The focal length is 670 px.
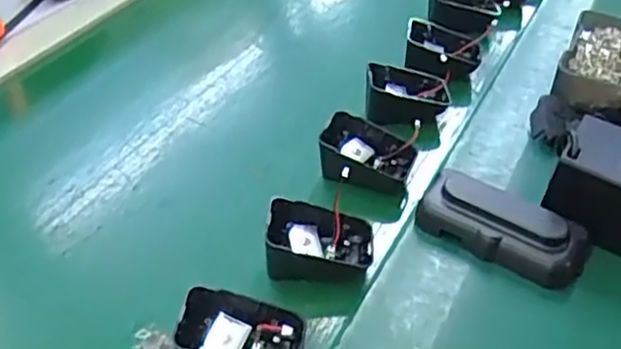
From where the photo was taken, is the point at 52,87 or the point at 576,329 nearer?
the point at 576,329

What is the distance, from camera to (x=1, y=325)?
1.799 ft

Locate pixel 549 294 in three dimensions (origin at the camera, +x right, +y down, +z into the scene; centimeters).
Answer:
(14.8, 7.4, 41.2)

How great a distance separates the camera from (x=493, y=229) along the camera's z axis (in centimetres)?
42.2

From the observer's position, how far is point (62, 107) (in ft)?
2.87

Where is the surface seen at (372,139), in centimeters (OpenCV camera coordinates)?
(4.7, -2.7, 50.7)

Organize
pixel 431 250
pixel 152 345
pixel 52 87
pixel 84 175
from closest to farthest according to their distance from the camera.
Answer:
pixel 152 345 → pixel 431 250 → pixel 84 175 → pixel 52 87

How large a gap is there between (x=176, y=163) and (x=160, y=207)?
0.04 meters

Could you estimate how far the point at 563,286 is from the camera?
0.41 m

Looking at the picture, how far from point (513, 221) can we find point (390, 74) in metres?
0.19

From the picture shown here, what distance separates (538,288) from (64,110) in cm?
67.1

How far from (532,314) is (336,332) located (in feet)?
0.40

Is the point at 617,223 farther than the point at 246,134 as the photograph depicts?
No

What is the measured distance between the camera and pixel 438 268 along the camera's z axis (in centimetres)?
42.2

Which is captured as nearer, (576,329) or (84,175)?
(576,329)

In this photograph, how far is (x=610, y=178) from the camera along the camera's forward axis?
1.333 feet

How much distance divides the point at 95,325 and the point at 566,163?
0.36 metres

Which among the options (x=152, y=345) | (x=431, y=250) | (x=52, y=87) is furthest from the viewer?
(x=52, y=87)

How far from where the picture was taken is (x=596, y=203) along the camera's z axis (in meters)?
0.42

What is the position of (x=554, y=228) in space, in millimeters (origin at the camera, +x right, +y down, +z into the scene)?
(152, 33, 412)

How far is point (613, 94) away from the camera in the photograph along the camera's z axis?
1.674 ft

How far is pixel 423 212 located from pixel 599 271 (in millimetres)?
117

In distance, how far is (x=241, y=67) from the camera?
63.2cm
